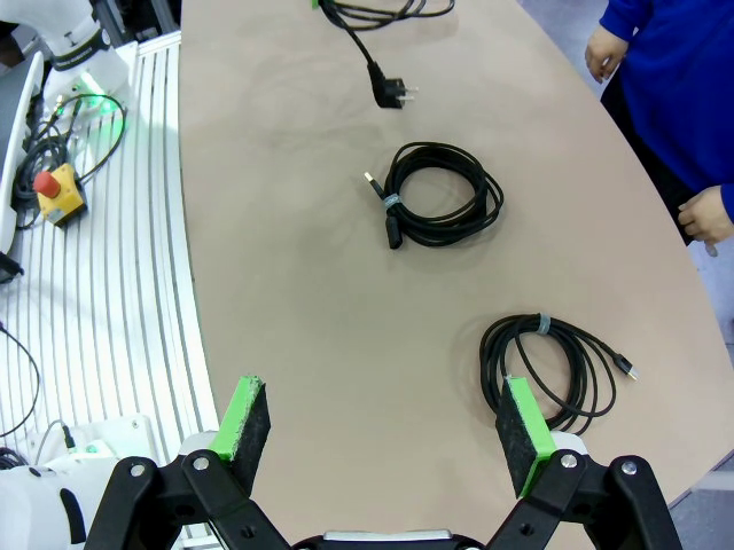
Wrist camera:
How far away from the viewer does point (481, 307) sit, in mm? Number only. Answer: 410
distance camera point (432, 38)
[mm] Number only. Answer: 554
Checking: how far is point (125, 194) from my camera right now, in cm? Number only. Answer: 61.7
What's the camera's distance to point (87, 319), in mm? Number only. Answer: 542
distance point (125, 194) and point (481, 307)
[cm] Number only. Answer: 59.5
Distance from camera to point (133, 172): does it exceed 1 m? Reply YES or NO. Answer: NO
